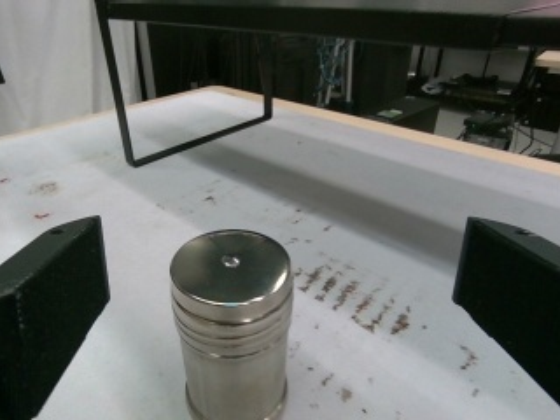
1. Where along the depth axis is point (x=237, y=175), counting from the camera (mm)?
359 millimetres
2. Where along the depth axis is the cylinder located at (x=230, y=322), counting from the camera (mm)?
115 millimetres
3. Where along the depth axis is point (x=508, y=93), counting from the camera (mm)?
2571 millimetres
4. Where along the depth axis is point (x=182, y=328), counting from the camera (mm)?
123 millimetres
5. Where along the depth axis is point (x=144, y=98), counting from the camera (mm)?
1889 millimetres
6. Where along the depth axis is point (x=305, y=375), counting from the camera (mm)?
180 millimetres
